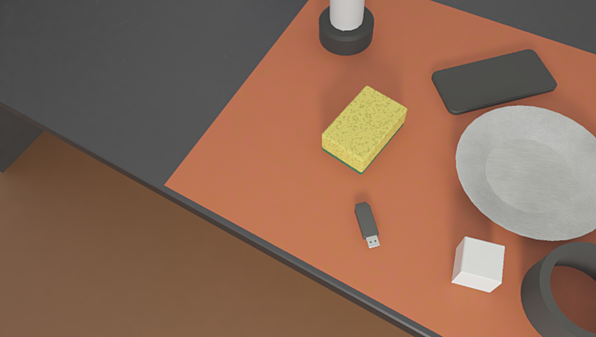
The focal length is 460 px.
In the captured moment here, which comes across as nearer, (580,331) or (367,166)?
(580,331)

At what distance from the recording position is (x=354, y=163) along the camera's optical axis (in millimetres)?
527

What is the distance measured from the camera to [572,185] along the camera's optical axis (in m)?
0.514

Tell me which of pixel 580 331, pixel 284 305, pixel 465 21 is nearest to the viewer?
pixel 580 331

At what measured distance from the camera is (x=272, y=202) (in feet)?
1.737

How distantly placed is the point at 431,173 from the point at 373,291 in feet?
0.512

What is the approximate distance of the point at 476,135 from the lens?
1.771 feet

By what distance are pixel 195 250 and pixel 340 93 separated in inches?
41.50

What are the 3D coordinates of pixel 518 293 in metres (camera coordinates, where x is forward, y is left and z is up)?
(0.465, -0.224, -0.127)

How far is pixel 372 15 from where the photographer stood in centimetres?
61.8

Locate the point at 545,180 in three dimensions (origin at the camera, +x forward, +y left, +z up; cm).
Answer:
(51.9, -28.1, -1.4)

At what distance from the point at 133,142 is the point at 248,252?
0.963 metres

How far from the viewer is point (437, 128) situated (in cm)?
56.5

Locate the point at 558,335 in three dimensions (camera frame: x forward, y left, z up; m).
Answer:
(0.419, -0.238, -0.153)

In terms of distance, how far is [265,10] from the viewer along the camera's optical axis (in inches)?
26.87

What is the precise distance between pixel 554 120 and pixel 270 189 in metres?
0.345

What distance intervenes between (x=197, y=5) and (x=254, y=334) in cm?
100.4

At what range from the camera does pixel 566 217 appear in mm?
490

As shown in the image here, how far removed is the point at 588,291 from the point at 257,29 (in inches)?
20.48

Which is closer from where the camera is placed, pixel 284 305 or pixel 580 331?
pixel 580 331

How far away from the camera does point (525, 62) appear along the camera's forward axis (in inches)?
23.50

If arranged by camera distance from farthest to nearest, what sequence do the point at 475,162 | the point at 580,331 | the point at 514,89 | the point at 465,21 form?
the point at 465,21 > the point at 514,89 > the point at 475,162 > the point at 580,331

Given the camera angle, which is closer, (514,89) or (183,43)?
(514,89)
